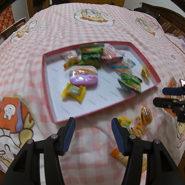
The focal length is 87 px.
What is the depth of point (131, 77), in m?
0.171
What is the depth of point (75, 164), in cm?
13.3
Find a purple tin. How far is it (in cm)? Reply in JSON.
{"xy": [83, 77], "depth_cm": 17.2}
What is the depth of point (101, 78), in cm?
19.6
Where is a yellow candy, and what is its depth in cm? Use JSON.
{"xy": [74, 91], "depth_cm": 15.6}
